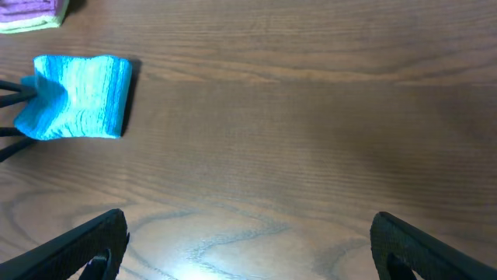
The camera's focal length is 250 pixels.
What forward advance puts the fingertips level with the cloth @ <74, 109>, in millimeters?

about 264 mm

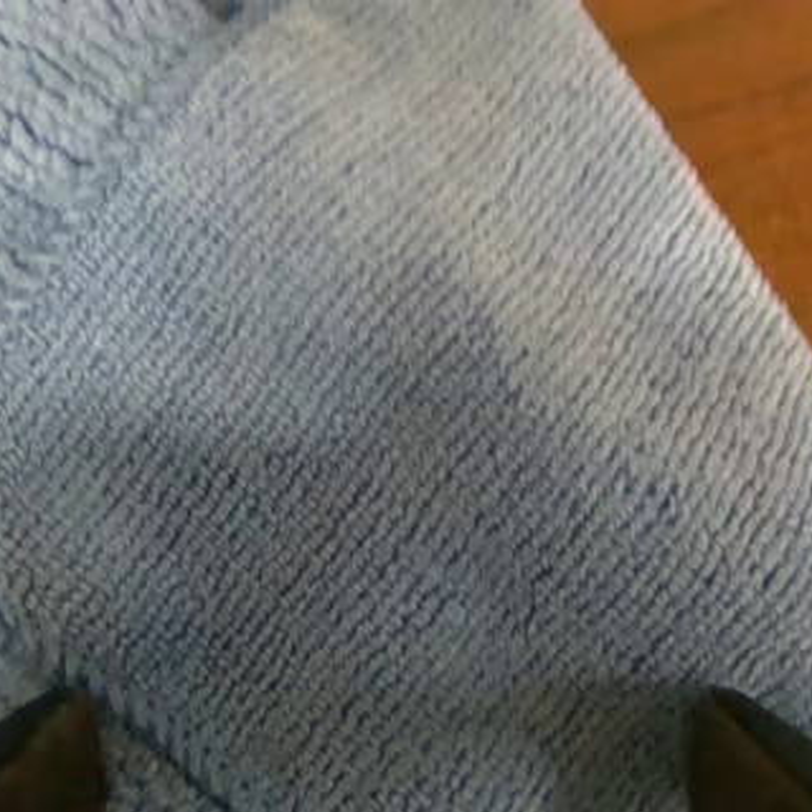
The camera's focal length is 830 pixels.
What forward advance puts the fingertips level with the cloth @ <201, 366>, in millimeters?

about 22 mm

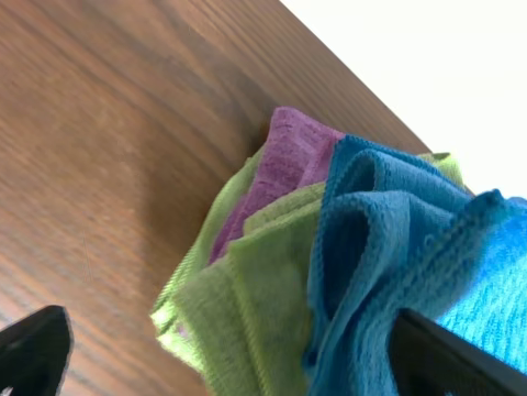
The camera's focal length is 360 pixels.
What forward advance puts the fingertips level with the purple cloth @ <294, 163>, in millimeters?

about 137 mm

